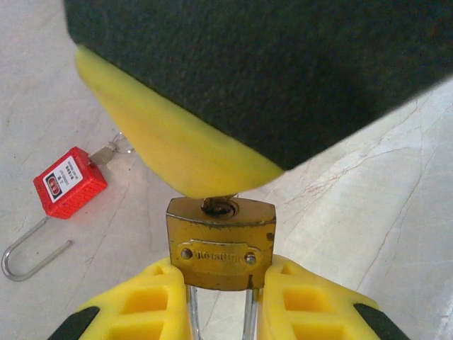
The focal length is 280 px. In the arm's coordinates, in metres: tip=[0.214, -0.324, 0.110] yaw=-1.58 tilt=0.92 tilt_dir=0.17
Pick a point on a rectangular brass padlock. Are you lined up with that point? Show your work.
Rectangular brass padlock: pixel (221, 244)
Spot straight below the gripper: (224, 276)
Offset right in the picture ≈ 0.005 m
Offset up in the picture ≈ 0.006 m
Picture right, in the arm's axes = (cos(yaw), sin(yaw)) = (cos(-1.58), sin(-1.58)) = (-0.009, -1.000)
Picture up, in the arm's axes = (-sin(yaw), cos(yaw)) = (1.000, -0.009)
Move = offset right · picture right + offset up · picture up = 0.005 · (-0.009, -1.000) + 0.006 · (1.000, -0.009) = (0.006, -0.005) m
Goal = tip + move = (0.214, -0.324) + (0.006, -0.005) = (0.220, -0.329) m
Distance to move = √(0.006² + (-0.005)²) = 0.008 m
Lined up (within 0.02 m)? 0.008 < 0.02, so yes
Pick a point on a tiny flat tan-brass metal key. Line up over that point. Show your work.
Tiny flat tan-brass metal key: pixel (218, 205)
Spot straight below the gripper: (224, 276)
Offset right in the picture ≈ 0.005 m (measured in the arm's xy plane; from this camera angle, the point appears left of the landing spot)
Offset up in the picture ≈ 0.016 m
Picture right, in the arm's axes = (cos(yaw), sin(yaw)) = (cos(-1.58), sin(-1.58)) = (-0.009, -1.000)
Picture up, in the arm's axes = (-sin(yaw), cos(yaw)) = (1.000, -0.009)
Move = offset right · picture right + offset up · picture up = 0.005 · (-0.009, -1.000) + 0.016 · (1.000, -0.009) = (0.016, -0.005) m
Goal = tip + move = (0.214, -0.324) + (0.016, -0.005) = (0.230, -0.329) m
Distance to move = √(0.016² + (-0.005)²) = 0.017 m
Already lined up (within 0.02 m)? 0.017 < 0.02, so yes
